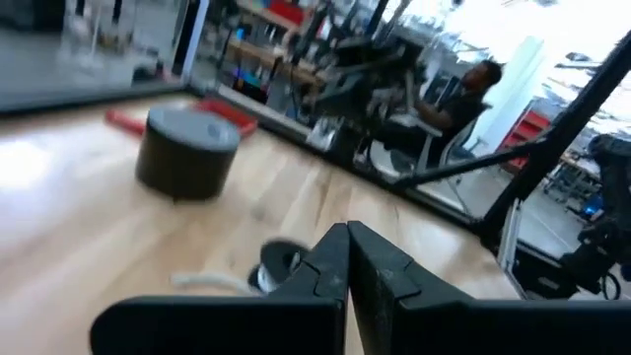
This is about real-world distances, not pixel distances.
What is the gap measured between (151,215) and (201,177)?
0.07 meters

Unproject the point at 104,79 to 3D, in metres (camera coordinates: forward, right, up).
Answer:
(2.626, -1.775, 0.838)

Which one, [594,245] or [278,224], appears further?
[594,245]

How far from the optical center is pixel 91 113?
0.45 meters

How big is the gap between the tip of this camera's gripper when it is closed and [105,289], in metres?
0.22

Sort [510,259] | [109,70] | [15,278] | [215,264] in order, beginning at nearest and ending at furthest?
[15,278] → [215,264] → [510,259] → [109,70]

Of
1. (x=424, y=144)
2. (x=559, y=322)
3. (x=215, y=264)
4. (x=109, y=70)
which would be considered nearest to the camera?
(x=559, y=322)

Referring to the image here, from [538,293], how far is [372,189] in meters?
0.45

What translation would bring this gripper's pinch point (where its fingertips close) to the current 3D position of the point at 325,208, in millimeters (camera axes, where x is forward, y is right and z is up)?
(397, 3, -26)

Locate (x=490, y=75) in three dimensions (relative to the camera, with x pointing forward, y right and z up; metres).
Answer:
(2.405, 1.315, 0.796)

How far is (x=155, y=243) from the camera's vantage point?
293 mm

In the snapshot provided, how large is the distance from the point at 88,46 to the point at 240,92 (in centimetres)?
197.6

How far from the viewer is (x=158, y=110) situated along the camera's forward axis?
1.180ft

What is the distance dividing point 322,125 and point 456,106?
1.95 metres

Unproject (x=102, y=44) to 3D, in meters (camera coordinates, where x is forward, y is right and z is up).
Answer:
(3.379, -2.307, 1.449)

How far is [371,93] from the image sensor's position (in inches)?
17.88

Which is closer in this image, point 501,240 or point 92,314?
point 92,314

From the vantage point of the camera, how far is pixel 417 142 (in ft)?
8.12

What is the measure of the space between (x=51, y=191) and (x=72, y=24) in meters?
4.22

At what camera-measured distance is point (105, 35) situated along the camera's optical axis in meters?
3.47

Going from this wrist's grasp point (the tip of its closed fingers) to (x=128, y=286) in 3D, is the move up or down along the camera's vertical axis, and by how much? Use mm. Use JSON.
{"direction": "down", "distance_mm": 63}

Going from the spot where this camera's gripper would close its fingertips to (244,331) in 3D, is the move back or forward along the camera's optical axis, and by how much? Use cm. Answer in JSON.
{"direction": "back", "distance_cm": 7.4}

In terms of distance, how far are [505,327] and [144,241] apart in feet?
1.03

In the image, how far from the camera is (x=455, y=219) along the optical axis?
0.70m

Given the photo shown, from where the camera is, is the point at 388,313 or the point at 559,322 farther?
the point at 388,313

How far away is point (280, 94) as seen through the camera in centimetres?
223.8

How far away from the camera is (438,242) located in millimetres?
582
